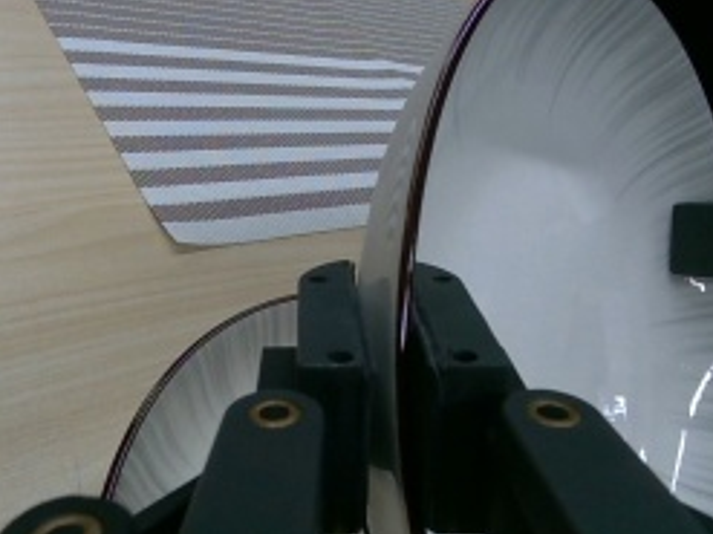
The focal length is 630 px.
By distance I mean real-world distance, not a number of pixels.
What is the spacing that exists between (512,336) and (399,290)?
9.5 centimetres

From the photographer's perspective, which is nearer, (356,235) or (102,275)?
(102,275)

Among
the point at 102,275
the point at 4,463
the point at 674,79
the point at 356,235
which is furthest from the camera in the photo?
the point at 356,235

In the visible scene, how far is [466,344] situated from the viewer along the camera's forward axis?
0.263 ft

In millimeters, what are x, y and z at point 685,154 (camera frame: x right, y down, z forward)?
(104, -36, 204)

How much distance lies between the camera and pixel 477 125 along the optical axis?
15.3 centimetres

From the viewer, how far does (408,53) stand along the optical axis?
495 millimetres

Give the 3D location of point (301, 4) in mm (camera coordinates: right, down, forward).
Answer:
(-42, -198, 472)

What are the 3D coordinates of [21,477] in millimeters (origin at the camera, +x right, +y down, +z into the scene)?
(-89, 56, 162)

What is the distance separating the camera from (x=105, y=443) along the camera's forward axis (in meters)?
0.18

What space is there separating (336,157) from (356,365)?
274mm

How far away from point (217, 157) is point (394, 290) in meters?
0.23

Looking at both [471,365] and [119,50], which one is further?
[119,50]

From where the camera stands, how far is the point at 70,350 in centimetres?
19.3

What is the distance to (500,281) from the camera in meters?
0.17

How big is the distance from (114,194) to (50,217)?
2.9cm

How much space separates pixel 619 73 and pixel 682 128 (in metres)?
0.04

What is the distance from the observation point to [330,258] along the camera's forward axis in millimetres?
280

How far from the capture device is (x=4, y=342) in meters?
0.18

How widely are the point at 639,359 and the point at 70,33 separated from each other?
30.2 centimetres

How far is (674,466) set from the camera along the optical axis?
200mm

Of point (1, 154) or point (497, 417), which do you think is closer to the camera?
point (497, 417)

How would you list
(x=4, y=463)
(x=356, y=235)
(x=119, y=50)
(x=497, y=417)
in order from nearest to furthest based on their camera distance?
1. (x=497, y=417)
2. (x=4, y=463)
3. (x=356, y=235)
4. (x=119, y=50)
